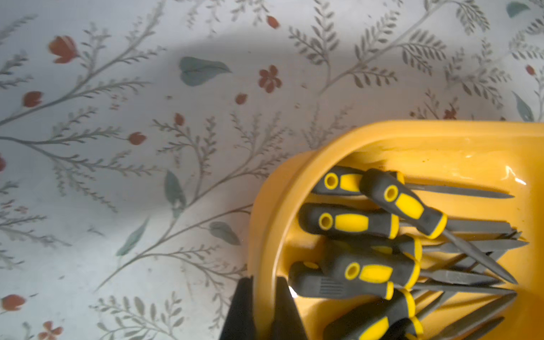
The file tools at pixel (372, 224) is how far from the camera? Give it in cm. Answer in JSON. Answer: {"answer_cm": 14.1}
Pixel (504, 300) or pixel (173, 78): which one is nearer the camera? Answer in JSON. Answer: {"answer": "pixel (173, 78)"}
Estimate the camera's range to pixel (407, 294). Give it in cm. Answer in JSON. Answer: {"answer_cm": 15.4}
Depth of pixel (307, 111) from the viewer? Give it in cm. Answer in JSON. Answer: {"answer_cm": 16.3}
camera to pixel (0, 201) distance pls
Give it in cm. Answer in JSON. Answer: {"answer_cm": 12.8}
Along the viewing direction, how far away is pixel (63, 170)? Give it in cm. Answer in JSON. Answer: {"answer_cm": 13.4}
